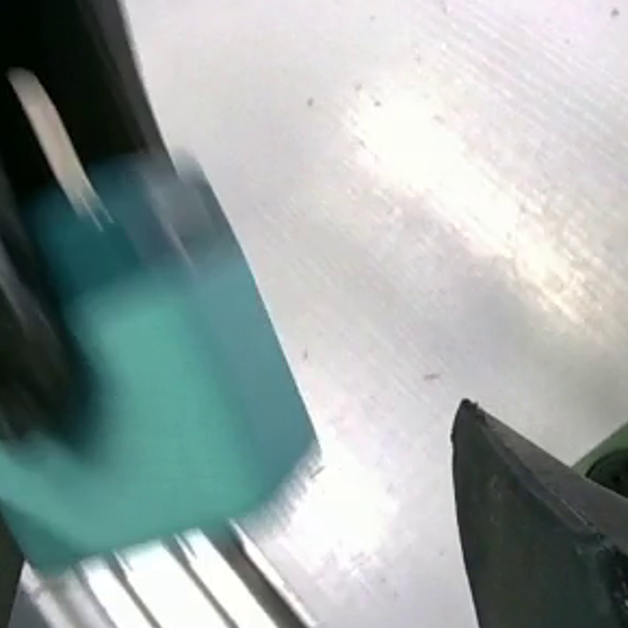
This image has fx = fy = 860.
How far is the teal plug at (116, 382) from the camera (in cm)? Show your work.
Actual size ≈ 4.7 cm
Endpoints: (35, 204), (185, 531)
Size in pixels = √((185 − 35)² + (531 − 204)²) = 360 px
Depth = focal length × actual size / size in pixels = 860 × 4.7 / 360 = 11.2 cm
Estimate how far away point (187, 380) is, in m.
0.106
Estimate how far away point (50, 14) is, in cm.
11.6
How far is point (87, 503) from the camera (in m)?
0.115
